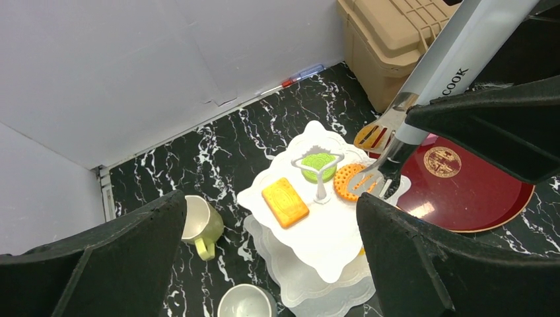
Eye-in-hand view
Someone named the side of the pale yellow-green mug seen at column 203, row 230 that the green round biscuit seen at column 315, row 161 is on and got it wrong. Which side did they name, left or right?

left

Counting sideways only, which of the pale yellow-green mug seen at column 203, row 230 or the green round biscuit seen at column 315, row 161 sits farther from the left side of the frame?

the green round biscuit

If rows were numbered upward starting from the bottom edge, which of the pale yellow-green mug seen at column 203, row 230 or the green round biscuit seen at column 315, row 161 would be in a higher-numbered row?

the green round biscuit

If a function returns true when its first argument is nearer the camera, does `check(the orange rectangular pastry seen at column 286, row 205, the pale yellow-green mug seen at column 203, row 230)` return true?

yes

